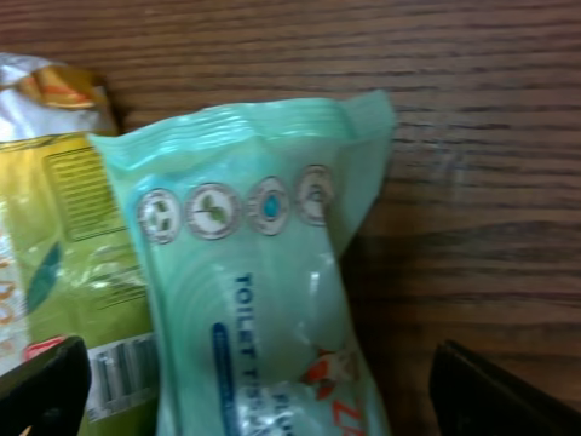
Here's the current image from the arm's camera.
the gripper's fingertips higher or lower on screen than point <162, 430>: higher
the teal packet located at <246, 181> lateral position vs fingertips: 3 millimeters to the left
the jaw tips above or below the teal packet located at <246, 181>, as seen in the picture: below
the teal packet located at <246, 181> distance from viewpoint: 96 millimeters
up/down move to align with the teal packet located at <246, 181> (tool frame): 39 millimeters up
